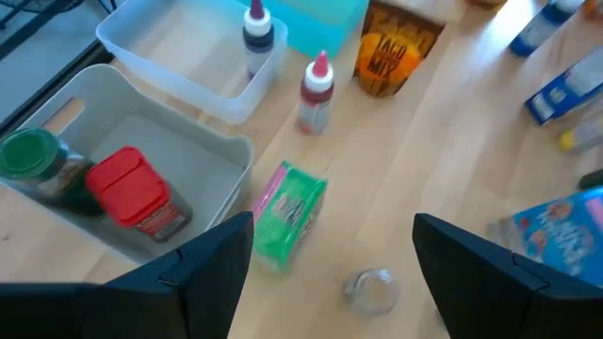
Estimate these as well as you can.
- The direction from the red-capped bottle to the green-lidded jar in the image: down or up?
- down
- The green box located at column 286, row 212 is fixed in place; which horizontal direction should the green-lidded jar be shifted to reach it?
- right
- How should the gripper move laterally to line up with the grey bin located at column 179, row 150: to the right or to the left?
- left
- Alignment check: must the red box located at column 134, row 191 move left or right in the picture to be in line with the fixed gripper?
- right
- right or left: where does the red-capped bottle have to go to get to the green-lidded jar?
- left
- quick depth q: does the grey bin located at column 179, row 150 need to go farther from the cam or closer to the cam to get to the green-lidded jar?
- closer
